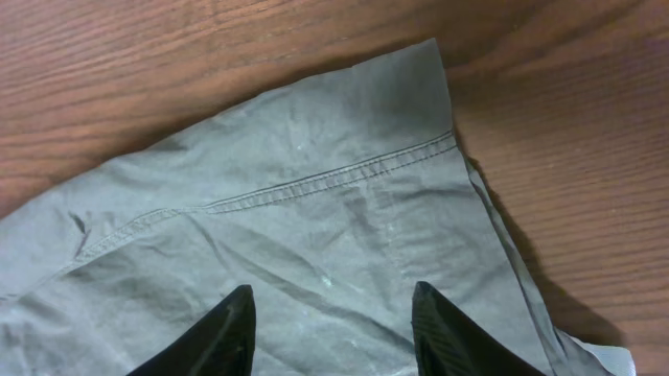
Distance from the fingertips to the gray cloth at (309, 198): 13.5 cm.
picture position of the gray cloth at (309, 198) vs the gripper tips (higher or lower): Higher.
